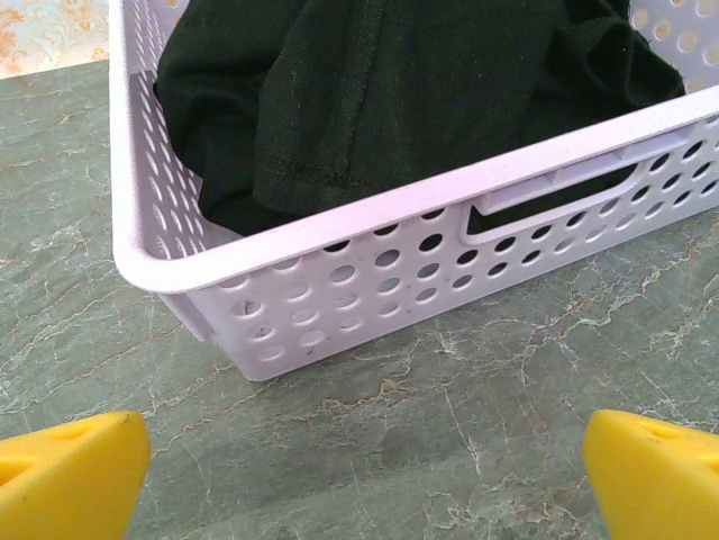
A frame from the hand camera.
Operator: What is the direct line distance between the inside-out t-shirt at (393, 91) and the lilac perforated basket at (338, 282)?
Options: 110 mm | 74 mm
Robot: 74 mm
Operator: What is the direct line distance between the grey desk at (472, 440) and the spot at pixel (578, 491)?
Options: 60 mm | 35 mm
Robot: 35 mm
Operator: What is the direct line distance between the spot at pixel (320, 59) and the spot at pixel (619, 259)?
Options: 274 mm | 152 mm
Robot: 152 mm
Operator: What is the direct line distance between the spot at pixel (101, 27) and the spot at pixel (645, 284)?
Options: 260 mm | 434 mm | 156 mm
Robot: 434 mm
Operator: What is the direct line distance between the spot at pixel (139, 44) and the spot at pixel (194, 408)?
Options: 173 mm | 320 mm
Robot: 173 mm
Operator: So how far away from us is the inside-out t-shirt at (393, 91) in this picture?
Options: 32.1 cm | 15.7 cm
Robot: 15.7 cm
